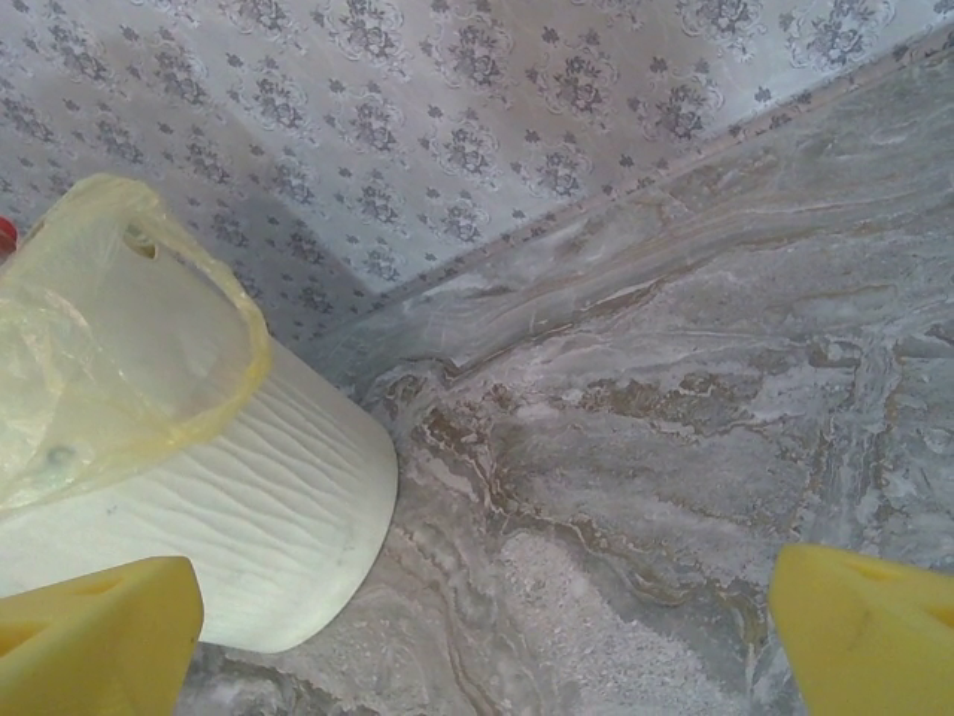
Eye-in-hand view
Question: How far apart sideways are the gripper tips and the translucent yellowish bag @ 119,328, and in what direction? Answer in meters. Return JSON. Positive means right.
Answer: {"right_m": -0.181}

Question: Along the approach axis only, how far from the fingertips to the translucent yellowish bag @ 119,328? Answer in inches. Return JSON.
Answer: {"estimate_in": 7.9}

